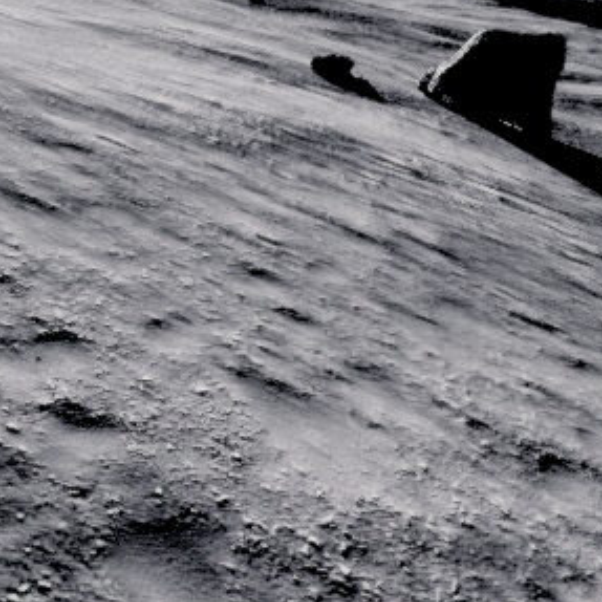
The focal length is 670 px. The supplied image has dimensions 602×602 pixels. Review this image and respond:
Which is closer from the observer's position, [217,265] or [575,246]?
[217,265]

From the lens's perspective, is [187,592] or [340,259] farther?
[340,259]

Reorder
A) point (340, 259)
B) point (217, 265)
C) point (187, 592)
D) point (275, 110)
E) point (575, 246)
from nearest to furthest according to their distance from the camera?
point (187, 592)
point (217, 265)
point (340, 259)
point (575, 246)
point (275, 110)

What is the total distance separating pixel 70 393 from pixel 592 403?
26.8 ft

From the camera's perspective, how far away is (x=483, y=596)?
6.27m

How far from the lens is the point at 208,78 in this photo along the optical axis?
25.5 m

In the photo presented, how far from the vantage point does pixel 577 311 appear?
49.7 feet

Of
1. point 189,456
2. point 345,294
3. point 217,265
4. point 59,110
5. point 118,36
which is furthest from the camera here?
point 118,36

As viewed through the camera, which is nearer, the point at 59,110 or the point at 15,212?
the point at 15,212

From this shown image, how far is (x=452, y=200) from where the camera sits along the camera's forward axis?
20.3 m

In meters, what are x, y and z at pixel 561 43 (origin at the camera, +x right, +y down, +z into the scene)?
(15.72, -16.27, 44.17)

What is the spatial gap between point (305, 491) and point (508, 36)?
44291mm

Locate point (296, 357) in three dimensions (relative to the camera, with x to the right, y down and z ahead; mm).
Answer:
(-110, 627, 8218)

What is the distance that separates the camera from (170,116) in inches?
660

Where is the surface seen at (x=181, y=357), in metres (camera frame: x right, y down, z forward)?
(-1.27, 0.57, 6.99)

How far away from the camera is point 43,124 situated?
1132cm

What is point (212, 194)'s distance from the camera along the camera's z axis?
11865 mm

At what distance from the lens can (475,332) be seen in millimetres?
11572

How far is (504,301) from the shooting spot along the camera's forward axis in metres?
13.7

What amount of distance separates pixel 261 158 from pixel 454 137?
67.9 feet

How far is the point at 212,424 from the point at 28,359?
1774 mm

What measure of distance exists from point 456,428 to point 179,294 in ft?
11.6

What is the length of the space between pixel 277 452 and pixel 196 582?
5.85 ft
